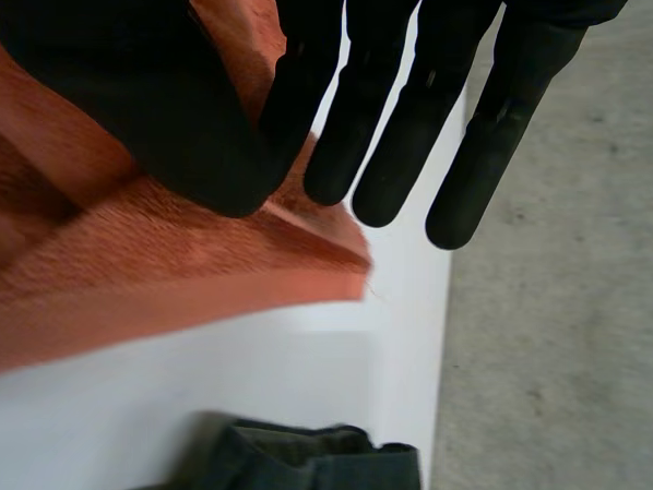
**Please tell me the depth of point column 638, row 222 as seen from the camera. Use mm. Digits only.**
450

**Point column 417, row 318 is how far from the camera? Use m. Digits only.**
0.449

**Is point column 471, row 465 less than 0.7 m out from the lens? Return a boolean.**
true

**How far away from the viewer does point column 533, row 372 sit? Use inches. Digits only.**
18.8

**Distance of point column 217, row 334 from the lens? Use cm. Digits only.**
21.2

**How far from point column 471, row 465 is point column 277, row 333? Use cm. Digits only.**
37.3

